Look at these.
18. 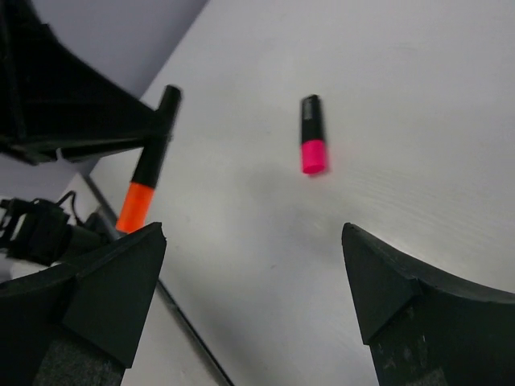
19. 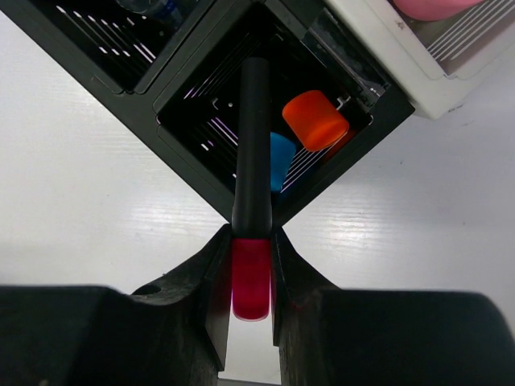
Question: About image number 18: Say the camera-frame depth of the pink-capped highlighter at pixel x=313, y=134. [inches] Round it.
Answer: Around 14 in

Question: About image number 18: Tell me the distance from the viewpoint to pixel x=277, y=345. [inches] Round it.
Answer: Around 11 in

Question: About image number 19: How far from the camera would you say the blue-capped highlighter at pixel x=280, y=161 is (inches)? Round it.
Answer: Around 7 in

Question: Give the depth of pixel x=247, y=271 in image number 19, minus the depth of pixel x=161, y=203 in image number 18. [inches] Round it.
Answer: -14 in

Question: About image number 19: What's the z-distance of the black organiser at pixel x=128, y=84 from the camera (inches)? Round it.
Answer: Around 6 in

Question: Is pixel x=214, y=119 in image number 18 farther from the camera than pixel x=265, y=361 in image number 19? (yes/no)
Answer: Yes

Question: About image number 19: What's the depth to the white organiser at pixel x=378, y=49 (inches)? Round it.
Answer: Around 5 in

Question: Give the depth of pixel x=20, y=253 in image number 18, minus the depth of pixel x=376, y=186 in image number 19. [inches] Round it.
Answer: 5 in

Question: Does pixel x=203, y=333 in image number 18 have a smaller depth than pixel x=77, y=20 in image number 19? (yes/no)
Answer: No

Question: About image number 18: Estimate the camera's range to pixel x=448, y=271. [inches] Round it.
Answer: Around 9 in

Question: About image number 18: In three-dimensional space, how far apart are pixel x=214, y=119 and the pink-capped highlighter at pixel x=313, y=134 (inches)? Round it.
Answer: Around 8 in

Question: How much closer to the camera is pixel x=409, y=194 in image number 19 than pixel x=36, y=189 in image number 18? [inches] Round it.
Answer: 16 in

